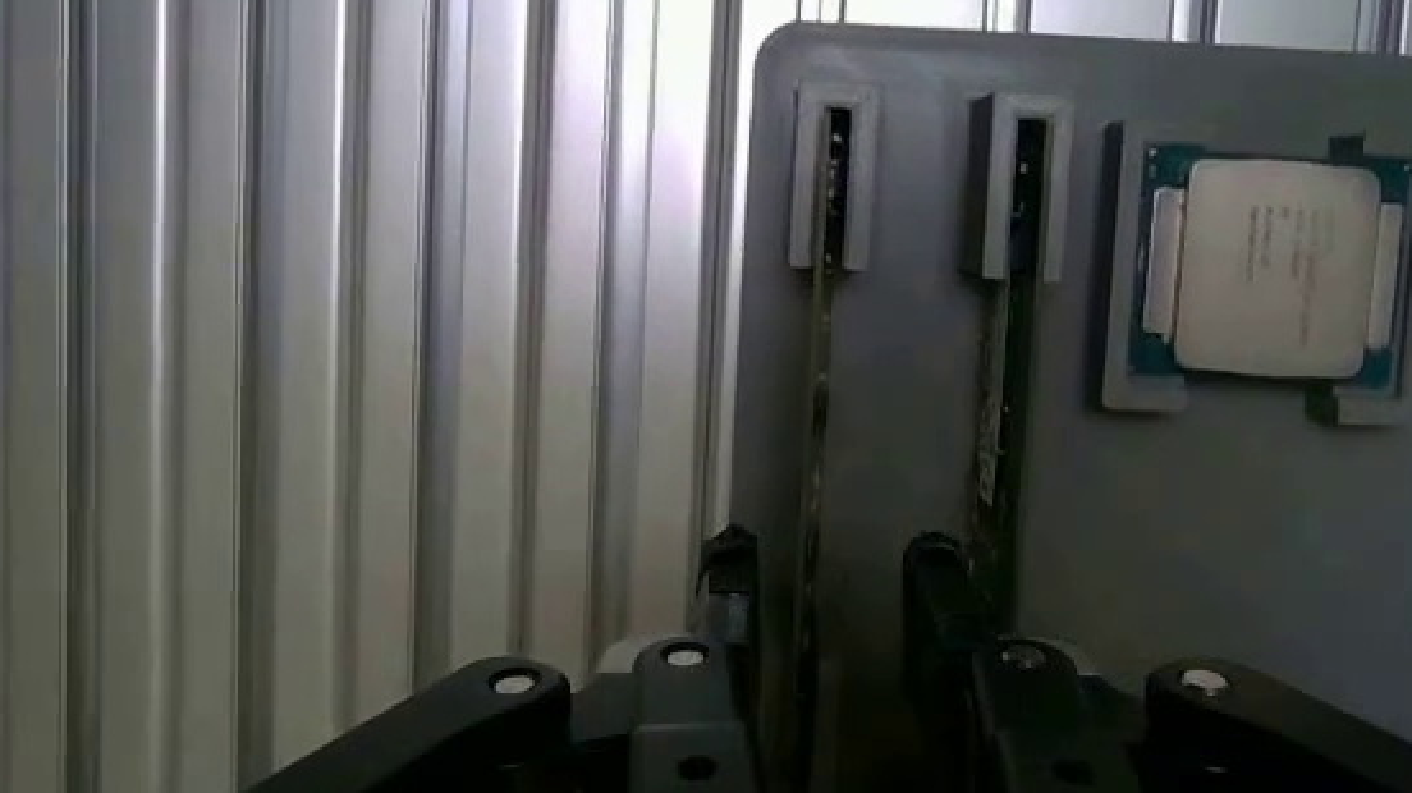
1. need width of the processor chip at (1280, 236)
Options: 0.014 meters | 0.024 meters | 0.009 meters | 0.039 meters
0.039 meters
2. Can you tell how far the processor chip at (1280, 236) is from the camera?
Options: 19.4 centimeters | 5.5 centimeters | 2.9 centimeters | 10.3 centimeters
19.4 centimeters
